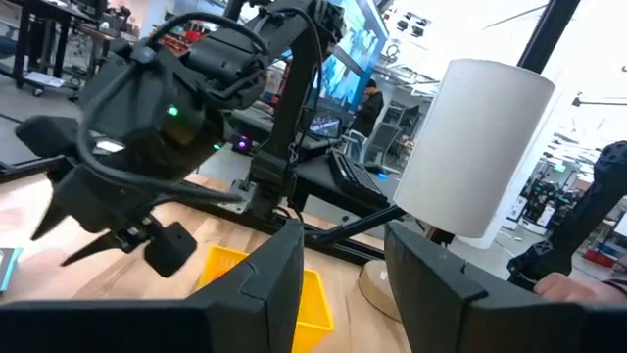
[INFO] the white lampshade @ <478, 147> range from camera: 45 cm
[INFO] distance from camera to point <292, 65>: 53 cm
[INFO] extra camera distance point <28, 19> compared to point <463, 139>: 278 cm
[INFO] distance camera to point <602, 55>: 371 cm
